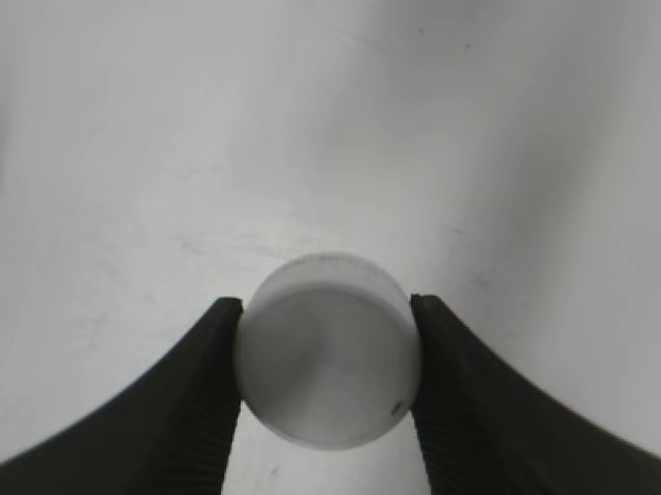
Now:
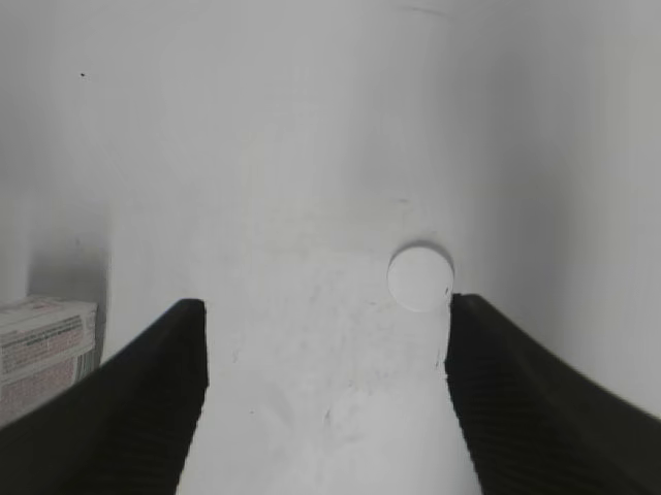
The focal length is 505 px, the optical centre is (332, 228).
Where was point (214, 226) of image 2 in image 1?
[162, 189]
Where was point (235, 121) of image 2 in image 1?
[232, 33]
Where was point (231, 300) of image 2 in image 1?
[168, 301]
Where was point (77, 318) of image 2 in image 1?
out of view
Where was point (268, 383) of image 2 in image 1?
hidden
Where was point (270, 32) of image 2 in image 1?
out of view
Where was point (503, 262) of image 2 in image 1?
[560, 346]
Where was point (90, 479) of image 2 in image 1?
on the gripper
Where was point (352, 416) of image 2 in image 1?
[303, 481]
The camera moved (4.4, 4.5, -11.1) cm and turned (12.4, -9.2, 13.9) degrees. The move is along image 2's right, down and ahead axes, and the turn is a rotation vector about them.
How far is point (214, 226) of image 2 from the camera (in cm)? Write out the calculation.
Same point in image 1: (162, 189)
Lens distortion: small
With the camera's turn undone = (162, 189) rotated by (-12.4, 9.2, -13.9) degrees = (255, 329)
Shift in y = 329 - 226 = 103 px
Pixels from centre = 329 - 228 = 101 px
Depth = (focal length × move down - pixels from centre × move ahead) / shift = (505 × 4.5 - 101 × (-11.1)) / 103 = (2272.5 - (-1121.1)) / 103 = 3393.6 / 103 = 32.9 cm
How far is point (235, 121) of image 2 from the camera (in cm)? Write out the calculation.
Same point in image 1: (232, 33)
Lens distortion: small
With the camera's turn undone = (232, 33) rotated by (-12.4, 9.2, -13.9) degrees = (289, 170)
Shift in x = 289 - 235 = 54 px
Pixels from centre = 289 - 332 = -43 px
Depth = (focal length × move right - pixels from centre × move ahead) / shift = (505 × 4.4 - (-43) × (-11.1)) / 54 = (2222 - 477.3) / 54 = 1744.7 / 54 = 32.3 cm
